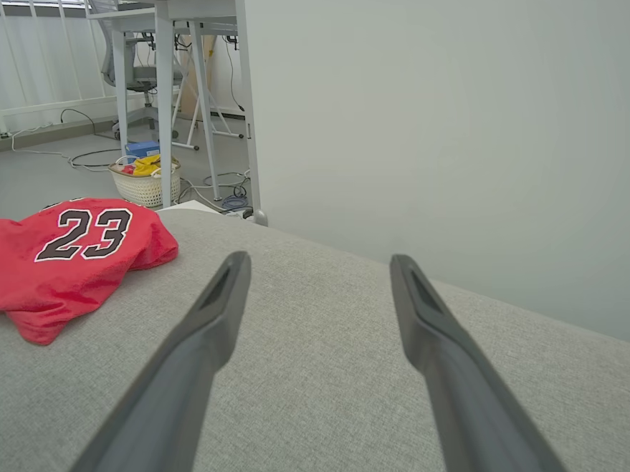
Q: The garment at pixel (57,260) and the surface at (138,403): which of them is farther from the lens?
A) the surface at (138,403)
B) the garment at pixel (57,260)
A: B)
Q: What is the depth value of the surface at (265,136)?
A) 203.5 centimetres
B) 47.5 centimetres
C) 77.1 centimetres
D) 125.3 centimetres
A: C)
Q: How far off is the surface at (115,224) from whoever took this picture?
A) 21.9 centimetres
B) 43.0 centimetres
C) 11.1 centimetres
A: B)
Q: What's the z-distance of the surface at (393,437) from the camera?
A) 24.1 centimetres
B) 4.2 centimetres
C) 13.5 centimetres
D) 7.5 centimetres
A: A)
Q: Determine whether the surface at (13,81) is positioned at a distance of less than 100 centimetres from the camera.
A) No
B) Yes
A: A)
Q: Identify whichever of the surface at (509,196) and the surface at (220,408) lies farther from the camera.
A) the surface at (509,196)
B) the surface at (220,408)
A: A)
